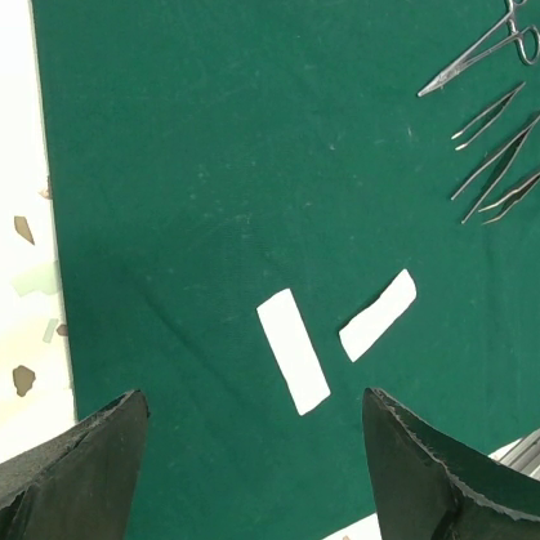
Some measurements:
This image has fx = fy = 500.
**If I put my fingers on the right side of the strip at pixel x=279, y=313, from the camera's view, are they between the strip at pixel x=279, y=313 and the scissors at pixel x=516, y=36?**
yes

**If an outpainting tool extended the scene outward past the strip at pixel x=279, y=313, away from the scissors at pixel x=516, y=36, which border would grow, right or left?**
left

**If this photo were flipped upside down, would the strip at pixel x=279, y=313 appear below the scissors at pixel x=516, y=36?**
no

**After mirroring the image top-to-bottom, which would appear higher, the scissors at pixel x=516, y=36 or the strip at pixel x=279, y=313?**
the strip

